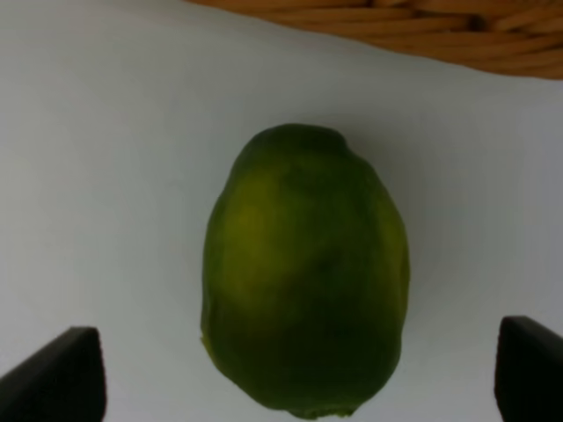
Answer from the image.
the light orange-tan basket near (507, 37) relative to gripper (cm; count left and down and forward as positive) ... (-5, -6, +3)
